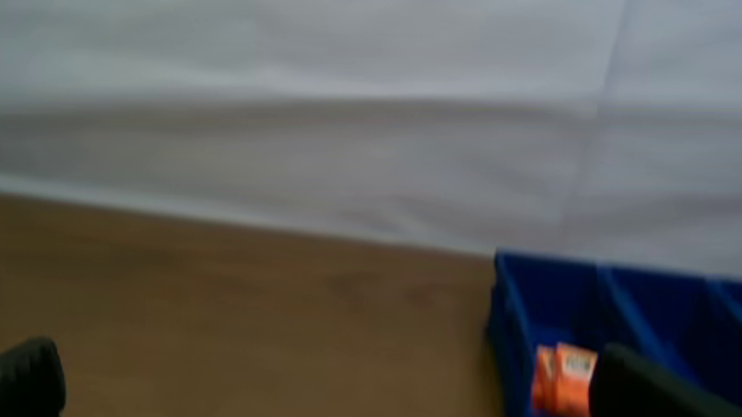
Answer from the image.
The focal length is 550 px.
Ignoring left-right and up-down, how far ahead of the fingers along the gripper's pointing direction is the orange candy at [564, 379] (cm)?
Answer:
About 25 cm.
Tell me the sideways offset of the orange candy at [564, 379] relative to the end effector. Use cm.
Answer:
That's 18 cm to the right.
